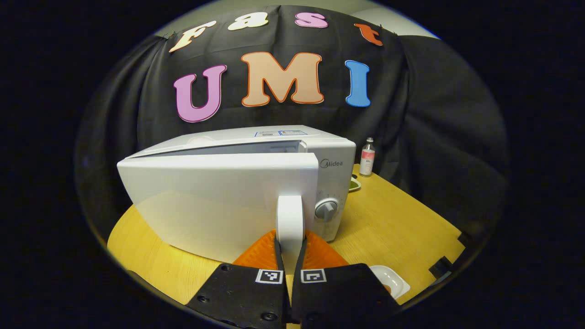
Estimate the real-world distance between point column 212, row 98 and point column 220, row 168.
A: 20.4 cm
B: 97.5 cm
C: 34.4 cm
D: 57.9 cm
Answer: D
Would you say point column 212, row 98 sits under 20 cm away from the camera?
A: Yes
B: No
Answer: B
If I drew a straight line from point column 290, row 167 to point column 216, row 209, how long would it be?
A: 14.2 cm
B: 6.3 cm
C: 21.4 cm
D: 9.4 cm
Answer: D
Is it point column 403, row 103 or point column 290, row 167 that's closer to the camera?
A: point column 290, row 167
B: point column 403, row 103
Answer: A
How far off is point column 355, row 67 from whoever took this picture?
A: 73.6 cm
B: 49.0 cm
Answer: B
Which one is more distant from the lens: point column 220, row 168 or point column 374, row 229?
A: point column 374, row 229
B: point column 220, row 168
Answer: A
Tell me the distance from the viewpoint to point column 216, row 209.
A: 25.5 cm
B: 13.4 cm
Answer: B
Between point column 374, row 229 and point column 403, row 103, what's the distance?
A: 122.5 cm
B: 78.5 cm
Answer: B
